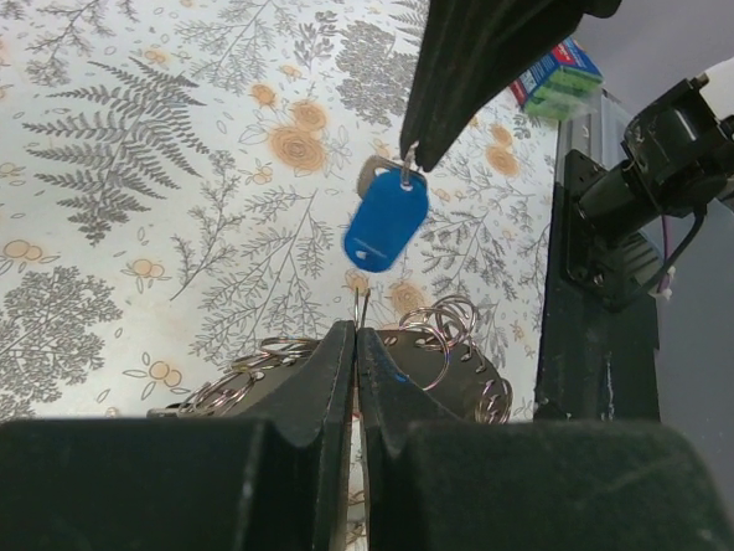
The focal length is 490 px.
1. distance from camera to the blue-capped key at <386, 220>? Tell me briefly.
16.4 centimeters.
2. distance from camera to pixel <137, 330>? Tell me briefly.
25.0 centimeters.
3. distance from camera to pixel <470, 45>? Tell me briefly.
13.1 centimeters.
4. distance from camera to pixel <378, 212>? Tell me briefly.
16.3 centimeters.
